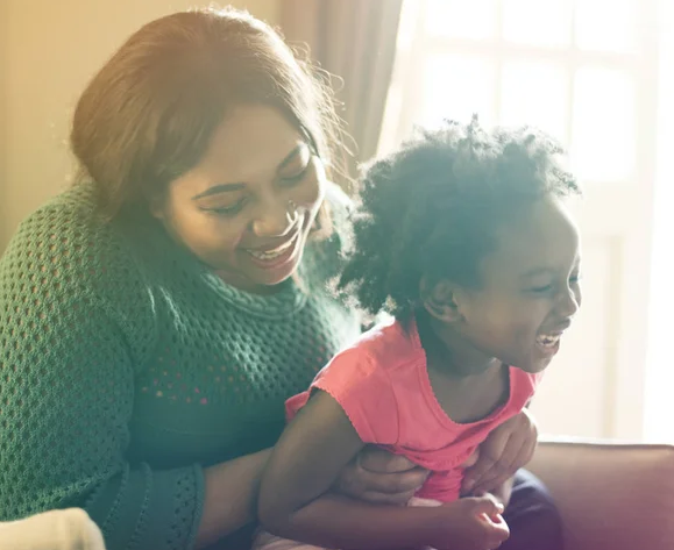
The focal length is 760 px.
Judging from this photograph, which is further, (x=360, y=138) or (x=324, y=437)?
(x=360, y=138)

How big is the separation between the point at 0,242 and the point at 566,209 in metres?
1.67

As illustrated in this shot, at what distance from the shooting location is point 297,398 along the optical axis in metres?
1.07

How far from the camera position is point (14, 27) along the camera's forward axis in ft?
6.66

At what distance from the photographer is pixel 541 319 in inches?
36.7

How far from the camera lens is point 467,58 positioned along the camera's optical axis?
2433 mm

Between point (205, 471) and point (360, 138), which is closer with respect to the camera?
point (205, 471)

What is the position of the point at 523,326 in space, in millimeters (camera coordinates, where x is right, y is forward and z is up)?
(227, 931, -63)

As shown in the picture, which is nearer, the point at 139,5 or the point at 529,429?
the point at 529,429

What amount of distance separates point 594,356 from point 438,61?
1.10 metres

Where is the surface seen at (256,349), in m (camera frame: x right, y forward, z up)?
(-0.12, 1.11, -0.11)

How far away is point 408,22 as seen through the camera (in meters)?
2.02

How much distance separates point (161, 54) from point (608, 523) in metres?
0.98

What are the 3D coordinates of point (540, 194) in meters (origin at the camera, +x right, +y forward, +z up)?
(0.25, 0.94, 0.10)

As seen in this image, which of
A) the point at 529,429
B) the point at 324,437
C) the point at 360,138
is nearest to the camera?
the point at 324,437

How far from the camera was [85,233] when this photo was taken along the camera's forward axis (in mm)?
981

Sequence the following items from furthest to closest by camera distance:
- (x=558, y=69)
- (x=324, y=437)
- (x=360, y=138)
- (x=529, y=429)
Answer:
(x=558, y=69) > (x=360, y=138) > (x=529, y=429) > (x=324, y=437)

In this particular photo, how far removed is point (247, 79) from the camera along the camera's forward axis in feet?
3.30

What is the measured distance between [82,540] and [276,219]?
1.53 ft

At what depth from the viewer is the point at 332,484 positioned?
1.00 meters

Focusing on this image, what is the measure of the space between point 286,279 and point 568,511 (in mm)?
596

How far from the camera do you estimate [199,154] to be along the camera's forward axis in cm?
97

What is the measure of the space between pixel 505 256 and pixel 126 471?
54 centimetres
